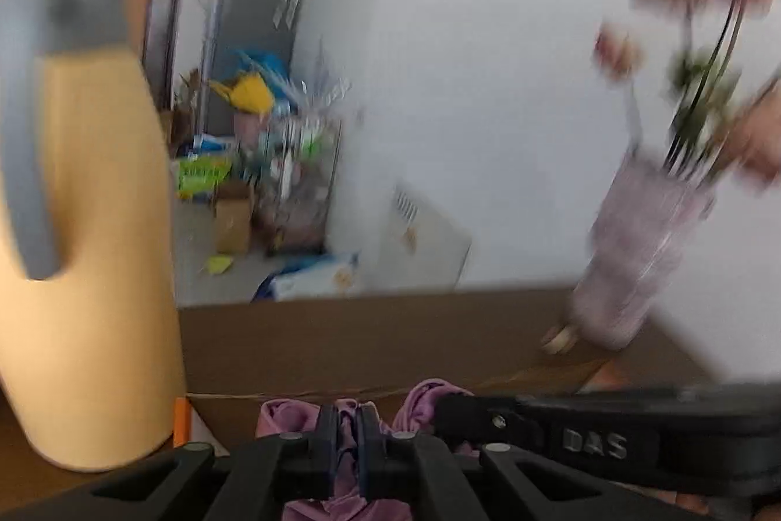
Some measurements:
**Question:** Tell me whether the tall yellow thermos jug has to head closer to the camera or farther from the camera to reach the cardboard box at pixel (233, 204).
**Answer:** farther

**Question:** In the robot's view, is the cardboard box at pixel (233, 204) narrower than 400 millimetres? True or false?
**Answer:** True.

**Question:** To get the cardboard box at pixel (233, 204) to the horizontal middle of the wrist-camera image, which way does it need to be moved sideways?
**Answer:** right

